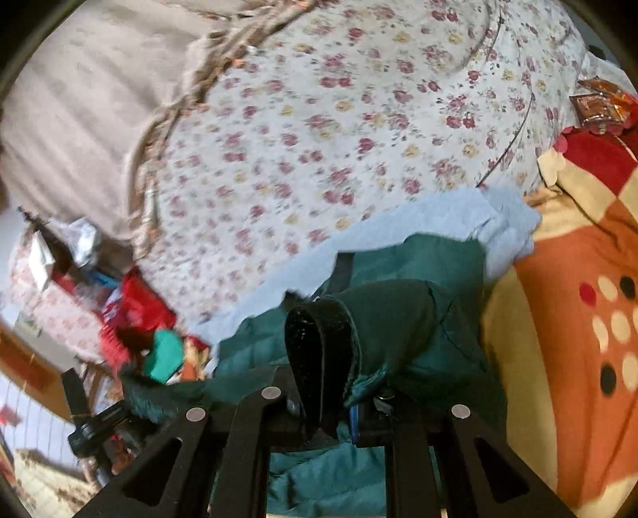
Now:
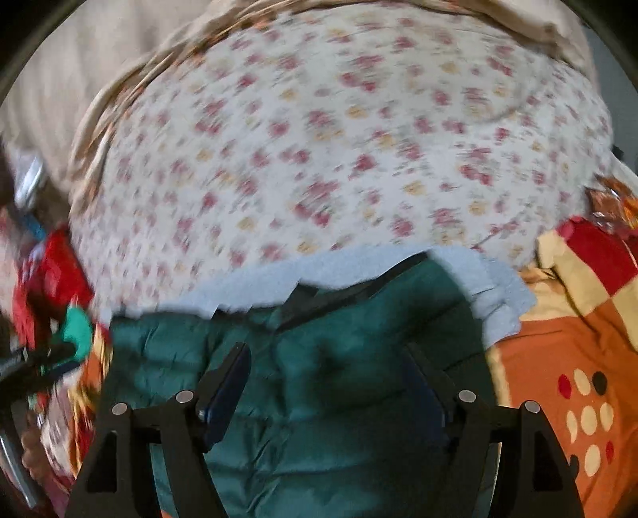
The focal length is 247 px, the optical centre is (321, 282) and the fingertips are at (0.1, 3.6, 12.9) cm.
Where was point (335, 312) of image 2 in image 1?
[374, 267]
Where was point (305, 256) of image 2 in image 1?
[343, 231]
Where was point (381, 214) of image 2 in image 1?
[392, 180]
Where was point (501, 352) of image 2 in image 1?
[518, 272]
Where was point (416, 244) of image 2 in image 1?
[427, 196]
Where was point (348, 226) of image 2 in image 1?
[370, 198]
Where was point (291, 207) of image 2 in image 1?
[321, 196]
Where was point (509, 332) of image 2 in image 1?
[520, 251]
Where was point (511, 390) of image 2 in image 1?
[532, 307]
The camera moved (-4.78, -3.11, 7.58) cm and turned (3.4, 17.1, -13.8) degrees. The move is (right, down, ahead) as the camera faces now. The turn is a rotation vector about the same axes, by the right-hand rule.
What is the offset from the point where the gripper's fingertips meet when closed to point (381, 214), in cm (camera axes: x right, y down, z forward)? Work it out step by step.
Same point in image 1: (392, 180)
Lens distortion: too large to triangulate
Depth ≈ 32.8 cm
Right of the camera ≈ 8.4 cm
Down from the camera ≈ -9.6 cm
From the fingertips = (right, down, depth) - fingertips = (8.4, -9.6, 32.8) - (0.1, 3.6, 12.9) = (8.3, -13.2, 19.9) cm
Is that point where the fingertips would close? no
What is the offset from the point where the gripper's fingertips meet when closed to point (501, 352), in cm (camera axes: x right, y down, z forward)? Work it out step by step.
Same point in image 1: (518, 272)
Lens distortion: noticeable, but triangulation still works here
Without the rotation = (518, 272) rotated by (-3.4, -17.1, 13.8) degrees = (415, 319)
Parallax in x = 415 - 501 = -86 px
Pixels from centre = 415 - 321 = 94 px
Depth = (focal length · move right - pixels from centre · move ahead) / parallax = (247 · (-4.78) - 94 · 7.58) / (-86) = (-1180.66 - 712.52) / (-86) = -1893.18 / (-86) = 22.0 cm
Right of the camera ≈ 20.7 cm
Down from the camera ≈ 8.1 cm
From the fingertips = (right, down, depth) - fingertips = (20.7, 8.1, 22.0) - (0.1, 3.6, 12.9) = (20.6, 4.5, 9.1) cm
Is that point where the fingertips would close? no
